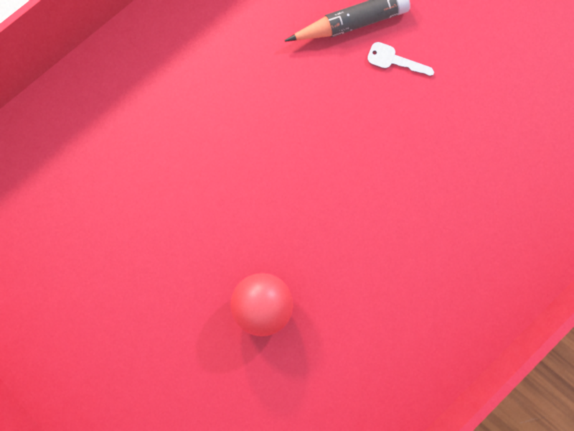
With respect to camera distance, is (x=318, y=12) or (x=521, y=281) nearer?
(x=521, y=281)

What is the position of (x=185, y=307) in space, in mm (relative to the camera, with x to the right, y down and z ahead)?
(-73, 66, 486)

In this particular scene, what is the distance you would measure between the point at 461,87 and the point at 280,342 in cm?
23.8

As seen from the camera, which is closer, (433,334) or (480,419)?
(480,419)

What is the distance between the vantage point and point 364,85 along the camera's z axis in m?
0.52

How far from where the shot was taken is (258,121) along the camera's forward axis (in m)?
0.52

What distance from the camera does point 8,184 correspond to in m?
0.51

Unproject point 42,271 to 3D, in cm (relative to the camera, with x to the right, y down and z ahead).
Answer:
(-17.8, 4.1, 49.3)

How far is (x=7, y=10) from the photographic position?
1.657 feet

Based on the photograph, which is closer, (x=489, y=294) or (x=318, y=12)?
(x=489, y=294)

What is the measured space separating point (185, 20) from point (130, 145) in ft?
0.36

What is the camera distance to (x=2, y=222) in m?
0.50

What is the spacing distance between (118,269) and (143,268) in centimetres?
1.8

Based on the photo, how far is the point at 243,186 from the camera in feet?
1.66

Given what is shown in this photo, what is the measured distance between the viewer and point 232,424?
468 millimetres

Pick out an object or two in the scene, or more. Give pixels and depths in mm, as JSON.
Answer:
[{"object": "marker", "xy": [352, 19], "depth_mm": 518}, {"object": "key", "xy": [389, 59], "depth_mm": 524}, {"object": "ball", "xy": [262, 304], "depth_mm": 444}]

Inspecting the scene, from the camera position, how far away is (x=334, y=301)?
48.6cm

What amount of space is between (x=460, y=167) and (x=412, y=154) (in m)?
0.04
